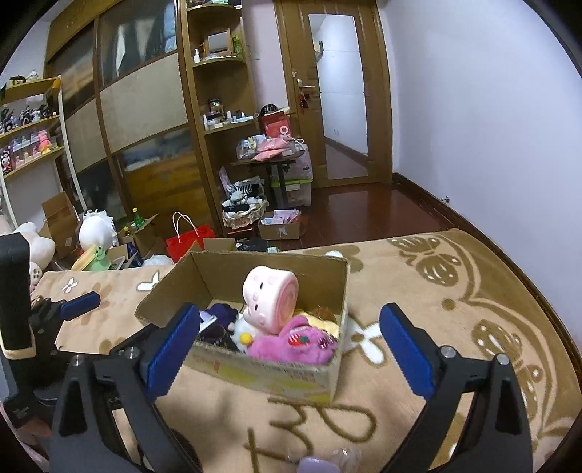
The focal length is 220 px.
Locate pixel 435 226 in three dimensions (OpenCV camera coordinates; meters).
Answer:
(0.993, -0.102, 1.306)

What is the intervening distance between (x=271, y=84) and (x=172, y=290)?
1.76 meters

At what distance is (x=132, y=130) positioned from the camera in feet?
3.36

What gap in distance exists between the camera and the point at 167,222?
57.20 inches

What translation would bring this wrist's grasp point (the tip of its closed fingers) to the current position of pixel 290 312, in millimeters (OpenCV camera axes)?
(-1, 50, 135)

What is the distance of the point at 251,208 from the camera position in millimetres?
1299

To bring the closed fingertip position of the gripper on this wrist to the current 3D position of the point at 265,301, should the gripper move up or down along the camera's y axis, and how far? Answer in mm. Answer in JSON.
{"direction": "down", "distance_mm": 29}

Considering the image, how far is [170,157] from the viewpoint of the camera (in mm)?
1247

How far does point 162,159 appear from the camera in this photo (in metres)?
1.25

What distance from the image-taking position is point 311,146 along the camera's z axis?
177.1 cm

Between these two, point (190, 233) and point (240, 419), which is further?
point (190, 233)

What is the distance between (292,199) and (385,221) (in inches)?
26.44

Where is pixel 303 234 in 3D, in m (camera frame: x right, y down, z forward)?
(0.083, -0.045, 1.389)

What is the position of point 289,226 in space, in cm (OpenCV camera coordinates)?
(-0.6, -8.5, 127.6)

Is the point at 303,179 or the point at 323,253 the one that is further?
the point at 303,179

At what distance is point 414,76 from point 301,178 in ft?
4.13

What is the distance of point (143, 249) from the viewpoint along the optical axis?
106.4 cm

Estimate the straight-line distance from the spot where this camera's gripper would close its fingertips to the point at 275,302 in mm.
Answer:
115

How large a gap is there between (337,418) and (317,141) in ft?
6.18

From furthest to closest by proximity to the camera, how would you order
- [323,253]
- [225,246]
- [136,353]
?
[225,246], [323,253], [136,353]

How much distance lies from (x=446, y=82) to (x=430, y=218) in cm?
98.6

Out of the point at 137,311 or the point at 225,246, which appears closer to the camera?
the point at 137,311

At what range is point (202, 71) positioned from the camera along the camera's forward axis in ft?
3.24

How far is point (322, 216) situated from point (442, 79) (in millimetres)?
1337

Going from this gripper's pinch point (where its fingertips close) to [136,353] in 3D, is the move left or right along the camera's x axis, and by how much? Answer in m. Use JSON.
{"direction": "left", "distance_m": 0.060}

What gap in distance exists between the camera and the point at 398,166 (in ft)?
6.18

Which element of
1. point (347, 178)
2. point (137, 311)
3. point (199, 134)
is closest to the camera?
point (137, 311)
